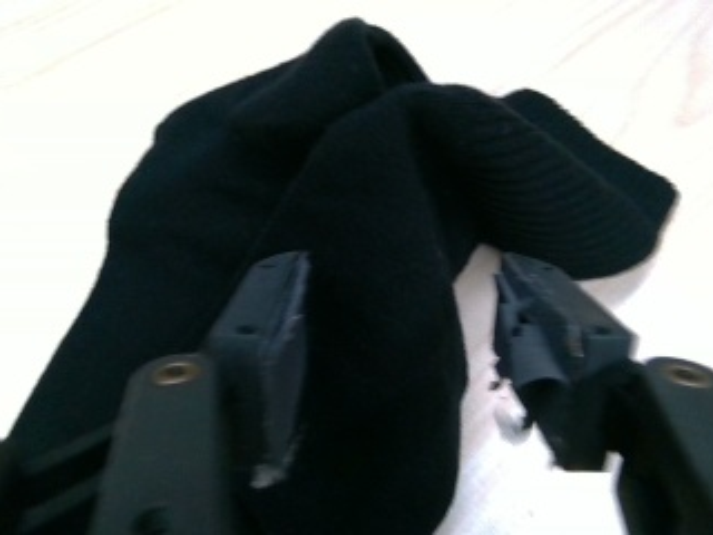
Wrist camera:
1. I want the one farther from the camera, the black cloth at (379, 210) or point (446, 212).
point (446, 212)
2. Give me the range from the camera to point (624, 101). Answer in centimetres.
19.3
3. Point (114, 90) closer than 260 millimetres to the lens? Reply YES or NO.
YES
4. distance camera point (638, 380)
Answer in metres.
0.067
